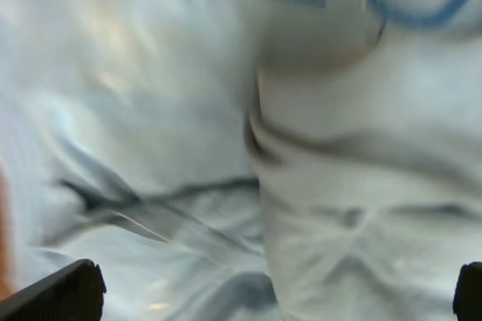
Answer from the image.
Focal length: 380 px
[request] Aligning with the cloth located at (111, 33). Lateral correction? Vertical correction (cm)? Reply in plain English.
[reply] In the wrist camera view, aligning the jaws with the cloth located at (111, 33) takes a move of 8.0 cm left and 4.4 cm up.
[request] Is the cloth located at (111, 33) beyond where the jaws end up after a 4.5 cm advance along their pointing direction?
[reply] yes
